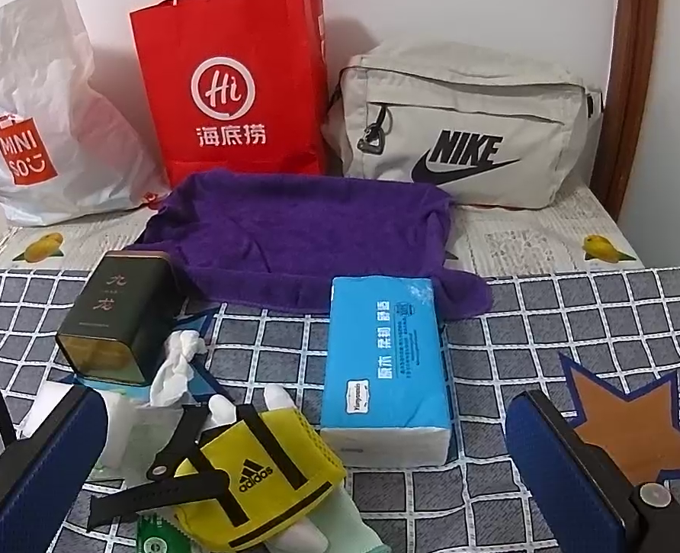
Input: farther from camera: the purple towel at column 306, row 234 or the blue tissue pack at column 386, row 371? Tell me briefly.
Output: The purple towel.
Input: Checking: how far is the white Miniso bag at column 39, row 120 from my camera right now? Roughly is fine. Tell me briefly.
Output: Around 47 centimeters.
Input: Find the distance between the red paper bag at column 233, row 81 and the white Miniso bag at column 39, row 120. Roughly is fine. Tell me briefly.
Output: Straight line: 26 centimeters.
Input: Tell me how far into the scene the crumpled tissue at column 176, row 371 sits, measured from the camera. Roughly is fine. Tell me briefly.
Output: It's roughly 38 centimeters from the lens.
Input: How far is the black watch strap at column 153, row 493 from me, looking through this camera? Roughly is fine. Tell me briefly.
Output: I'd estimate 27 centimeters.
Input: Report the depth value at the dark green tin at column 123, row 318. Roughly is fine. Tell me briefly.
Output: I'd estimate 37 centimeters.
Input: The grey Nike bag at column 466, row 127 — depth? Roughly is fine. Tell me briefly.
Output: That's 55 centimeters.
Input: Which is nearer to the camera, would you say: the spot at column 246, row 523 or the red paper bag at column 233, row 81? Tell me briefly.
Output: The spot at column 246, row 523, by the look of it.
